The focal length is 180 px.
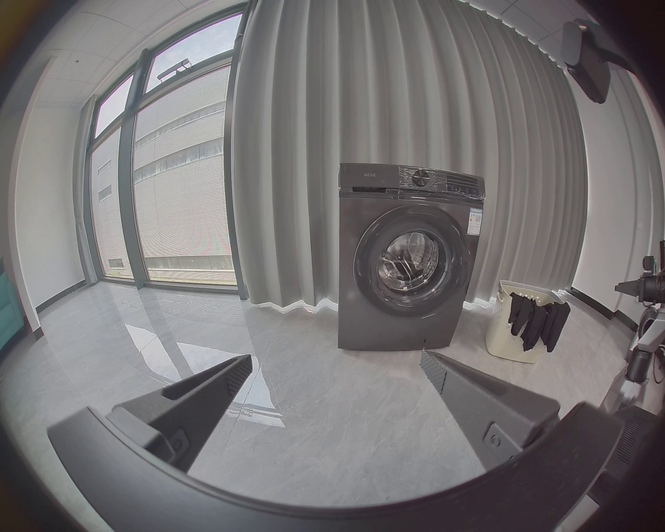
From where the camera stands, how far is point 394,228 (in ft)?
2.028

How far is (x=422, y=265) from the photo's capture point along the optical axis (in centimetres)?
75.2

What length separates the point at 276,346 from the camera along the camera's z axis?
88.5 cm

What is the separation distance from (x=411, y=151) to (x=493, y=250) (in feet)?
3.112

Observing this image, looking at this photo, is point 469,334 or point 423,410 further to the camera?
point 469,334

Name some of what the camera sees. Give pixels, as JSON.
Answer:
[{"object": "curved crossbar", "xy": [333, 512]}]

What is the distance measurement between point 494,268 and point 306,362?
4.816 feet

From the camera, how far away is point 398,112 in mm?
847

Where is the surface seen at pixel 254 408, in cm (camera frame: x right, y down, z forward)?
(-29.5, 54.6, 54.1)

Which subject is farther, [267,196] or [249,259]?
[249,259]

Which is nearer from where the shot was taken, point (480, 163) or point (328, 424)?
point (328, 424)

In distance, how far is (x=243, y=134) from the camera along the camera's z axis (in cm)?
87.9

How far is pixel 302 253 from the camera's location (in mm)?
1133

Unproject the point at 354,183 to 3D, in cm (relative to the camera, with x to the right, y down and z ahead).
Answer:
(7.9, -28.8, 59.7)

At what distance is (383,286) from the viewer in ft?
2.375

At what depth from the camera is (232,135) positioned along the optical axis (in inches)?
34.65

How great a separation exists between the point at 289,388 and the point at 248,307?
2.519 feet

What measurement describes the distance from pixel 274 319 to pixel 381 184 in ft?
3.247
